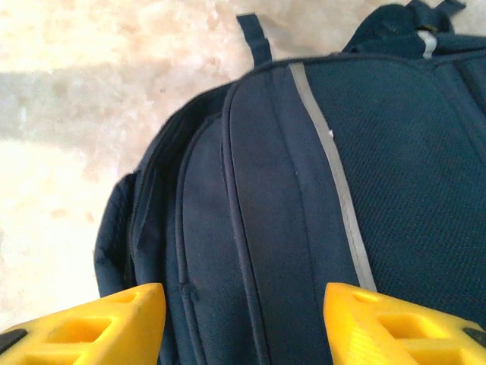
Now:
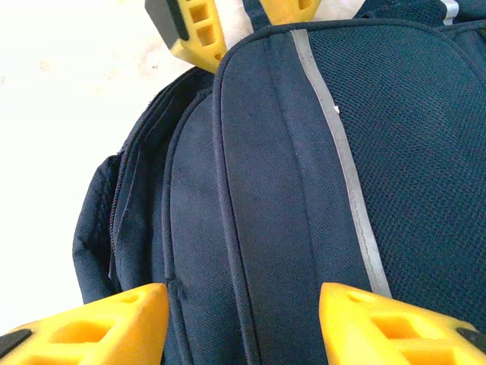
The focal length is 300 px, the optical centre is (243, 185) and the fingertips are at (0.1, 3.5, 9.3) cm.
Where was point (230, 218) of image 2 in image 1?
[240, 229]
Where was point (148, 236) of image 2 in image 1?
[163, 246]
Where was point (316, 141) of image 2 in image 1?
[313, 162]
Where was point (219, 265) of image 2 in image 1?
[229, 270]
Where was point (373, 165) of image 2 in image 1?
[362, 183]
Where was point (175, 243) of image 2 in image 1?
[188, 251]
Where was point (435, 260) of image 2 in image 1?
[417, 265]
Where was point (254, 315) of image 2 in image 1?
[260, 314]
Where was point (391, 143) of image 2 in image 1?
[377, 164]
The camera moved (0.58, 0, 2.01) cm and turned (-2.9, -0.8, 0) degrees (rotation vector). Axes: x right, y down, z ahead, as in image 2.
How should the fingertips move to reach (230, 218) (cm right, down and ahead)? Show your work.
In image 1: (240, 229)
Lens distortion: small
Corrected for the turn = (240, 229) rotated by (2.9, 0.8, 0) degrees = (244, 214)
Shift in x = 244 - 230 = 14 px
Pixels from centre = 244 - 243 = 1 px
Depth = (focal length * move right - pixels from centre * move ahead) / shift = (300 * 0.58 - 1 * 2.01) / 14 = (174 - 2.01) / 14 = 171.99 / 14 = 12.3 cm
Right of the camera = (x - centre x) * depth / focal length = (230 - 243) * 12.3 / 300 = -0.5 cm
Down from the camera = (y - centre y) * depth / focal length = (218 - 185) * 12.3 / 300 = 1.4 cm
From the fingertips = (right, down, depth) - fingertips = (-0.5, 1.4, 12.3) - (0.1, 3.5, 9.3) = (-0.6, -2.1, 3.0) cm
Would closing now pinch that exact spot? no
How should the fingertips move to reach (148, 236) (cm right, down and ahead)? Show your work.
In image 1: (163, 246)
Lens distortion: small
Corrected for the turn = (163, 246) rotated by (2.9, 0.8, 0) degrees = (168, 230)
Shift in x = 168 - 148 = 20 px
Pixels from centre = 168 - 243 = -75 px
Depth = (focal length * move right - pixels from centre * move ahead) / shift = (300 * 0.58 - (-75) * 2.01) / 20 = (174 - (-150.75)) / 20 = 324.75 / 20 = 16.2 cm
Right of the camera = (x - centre x) * depth / focal length = (148 - 243) * 16.2 / 300 = -5.1 cm
Down from the camera = (y - centre y) * depth / focal length = (236 - 185) * 16.2 / 300 = 2.8 cm
From the fingertips = (right, down, depth) - fingertips = (-5.1, 2.8, 16.2) - (0.1, 3.5, 9.3) = (-5.2, -0.7, 6.9) cm
Would closing now pinch that exact spot? no
